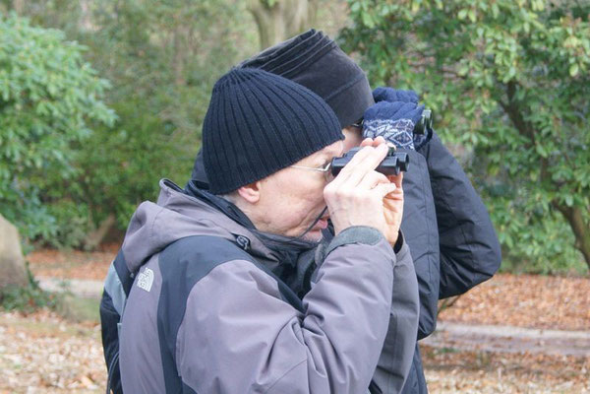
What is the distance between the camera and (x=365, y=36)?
7816mm

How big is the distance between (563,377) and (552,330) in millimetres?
5102

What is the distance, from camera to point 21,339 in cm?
809

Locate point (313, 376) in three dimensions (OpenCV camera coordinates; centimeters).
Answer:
(3, 33, 161)

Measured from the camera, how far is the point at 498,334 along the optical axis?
41.1ft

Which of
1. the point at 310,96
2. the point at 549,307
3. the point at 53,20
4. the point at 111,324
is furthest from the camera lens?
the point at 53,20

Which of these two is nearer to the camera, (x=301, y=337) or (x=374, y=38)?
(x=301, y=337)

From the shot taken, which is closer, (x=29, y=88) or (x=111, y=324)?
(x=111, y=324)

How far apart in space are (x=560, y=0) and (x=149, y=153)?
12.3 metres

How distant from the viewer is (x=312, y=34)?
8.54ft

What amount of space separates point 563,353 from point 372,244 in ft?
31.5

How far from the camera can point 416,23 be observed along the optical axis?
7.60 meters

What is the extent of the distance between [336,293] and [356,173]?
0.28 meters

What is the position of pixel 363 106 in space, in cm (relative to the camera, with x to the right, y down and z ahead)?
(20, -27, 260)

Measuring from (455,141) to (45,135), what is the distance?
532 cm

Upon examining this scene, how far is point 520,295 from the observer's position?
16.2 meters

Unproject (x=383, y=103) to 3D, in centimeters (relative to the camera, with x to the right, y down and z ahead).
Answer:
(25, -26, 248)

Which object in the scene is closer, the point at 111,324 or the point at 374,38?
the point at 111,324

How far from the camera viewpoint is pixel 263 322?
1.63 metres

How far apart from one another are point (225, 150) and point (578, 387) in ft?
20.5

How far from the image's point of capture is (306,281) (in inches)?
80.8

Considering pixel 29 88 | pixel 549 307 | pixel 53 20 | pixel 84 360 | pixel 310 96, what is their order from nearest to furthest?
pixel 310 96 → pixel 84 360 → pixel 29 88 → pixel 549 307 → pixel 53 20

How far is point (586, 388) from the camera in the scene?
7309 millimetres
